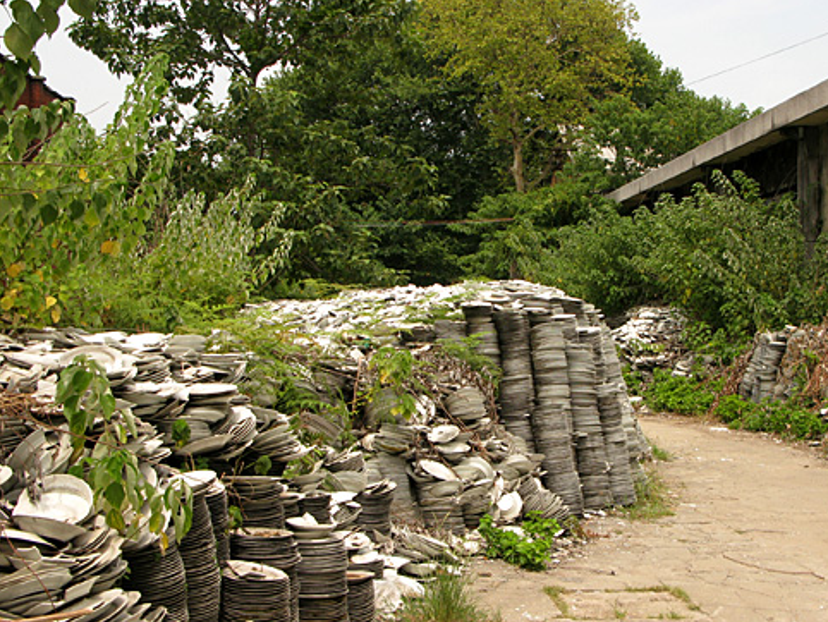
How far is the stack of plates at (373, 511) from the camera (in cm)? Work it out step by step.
Edges: (382, 479), (382, 535)
Real size ≈ 34.2 cm
Size in the image = 535 - 479 = 56 px
Focal length ≈ 890 px
Depth = focal length × real size / size in the image = 890 × 34.2 / 56 = 543.5 cm
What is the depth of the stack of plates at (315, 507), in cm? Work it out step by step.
Edges: (322, 491), (322, 524)
Real size ≈ 17.1 cm
Size in the image = 524 - 491 = 33 px
Depth = focal length × real size / size in the image = 890 × 17.1 / 33 = 461.2 cm
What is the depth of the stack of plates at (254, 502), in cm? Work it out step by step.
Edges: (223, 478), (284, 527)
Real size ≈ 37.9 cm
Size in the image = √((284 - 223)² + (527 - 478)²) = 78 px
Depth = focal length × real size / size in the image = 890 × 37.9 / 78 = 432.4 cm
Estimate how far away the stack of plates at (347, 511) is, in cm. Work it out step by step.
Edges: (344, 492), (344, 529)
Real size ≈ 21.1 cm
Size in the image = 529 - 492 = 37 px
Depth = focal length × real size / size in the image = 890 × 21.1 / 37 = 507.5 cm
